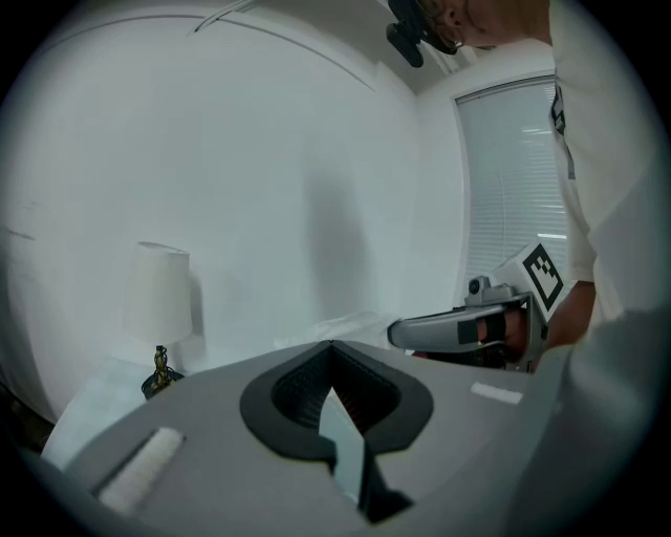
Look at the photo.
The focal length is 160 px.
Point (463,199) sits 63.3 cm from the camera.
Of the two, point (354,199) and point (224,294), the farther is point (354,199).
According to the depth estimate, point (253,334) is 43.9 cm from the camera.
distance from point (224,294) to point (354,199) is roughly 56.4 cm
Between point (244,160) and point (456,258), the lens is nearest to point (244,160).
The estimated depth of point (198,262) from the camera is 34.4 cm.
